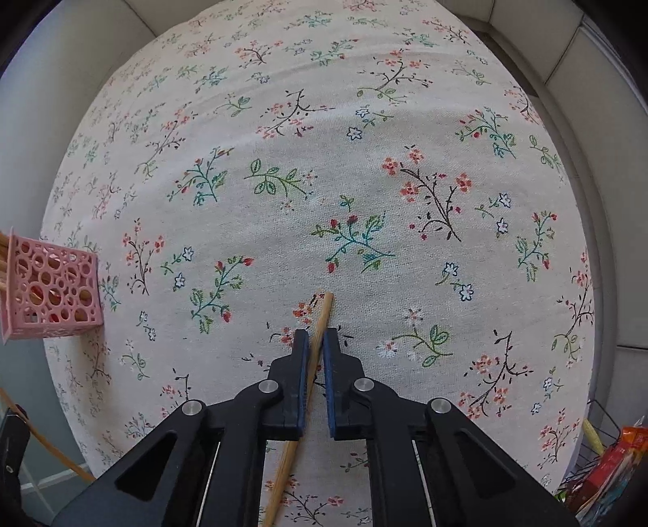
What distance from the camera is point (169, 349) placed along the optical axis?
0.467 feet

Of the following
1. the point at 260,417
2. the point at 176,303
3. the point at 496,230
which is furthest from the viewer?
the point at 176,303

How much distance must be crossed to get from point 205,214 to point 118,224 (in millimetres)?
102

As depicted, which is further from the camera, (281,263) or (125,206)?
(125,206)

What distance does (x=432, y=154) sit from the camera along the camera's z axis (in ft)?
0.409

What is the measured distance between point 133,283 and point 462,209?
229mm

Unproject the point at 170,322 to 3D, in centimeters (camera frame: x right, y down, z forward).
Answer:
(-9.7, 3.2, 14.4)

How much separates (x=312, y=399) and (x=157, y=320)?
0.381 feet

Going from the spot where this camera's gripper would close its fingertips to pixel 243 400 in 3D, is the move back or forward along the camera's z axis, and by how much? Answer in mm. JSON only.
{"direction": "back", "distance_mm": 57}

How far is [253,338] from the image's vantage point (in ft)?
0.438

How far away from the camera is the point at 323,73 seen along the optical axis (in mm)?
147

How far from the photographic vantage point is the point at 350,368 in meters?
0.094

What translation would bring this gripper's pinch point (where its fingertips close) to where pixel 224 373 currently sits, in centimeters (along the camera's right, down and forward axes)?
(-5.6, 2.3, 0.5)

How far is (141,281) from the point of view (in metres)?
0.151

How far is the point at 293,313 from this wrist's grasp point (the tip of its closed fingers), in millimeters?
20

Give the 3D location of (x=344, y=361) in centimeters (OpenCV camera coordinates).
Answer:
(1.2, 3.6, 9.8)

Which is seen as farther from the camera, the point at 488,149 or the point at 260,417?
the point at 488,149

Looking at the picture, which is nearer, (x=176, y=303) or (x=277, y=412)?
(x=277, y=412)

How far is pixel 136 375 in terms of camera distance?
0.146 meters

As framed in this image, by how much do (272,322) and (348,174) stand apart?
93 mm

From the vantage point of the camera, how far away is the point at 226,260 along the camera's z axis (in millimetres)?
140

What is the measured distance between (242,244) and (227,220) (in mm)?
20

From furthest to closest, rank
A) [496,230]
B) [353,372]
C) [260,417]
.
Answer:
[496,230] > [353,372] > [260,417]

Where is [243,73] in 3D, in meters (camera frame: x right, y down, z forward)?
(-0.066, -0.180, 0.162)

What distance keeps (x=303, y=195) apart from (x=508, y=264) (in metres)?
0.127

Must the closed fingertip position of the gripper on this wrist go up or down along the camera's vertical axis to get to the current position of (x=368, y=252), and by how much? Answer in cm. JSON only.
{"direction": "up", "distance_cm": 4.8}

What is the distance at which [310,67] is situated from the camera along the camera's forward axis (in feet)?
0.492
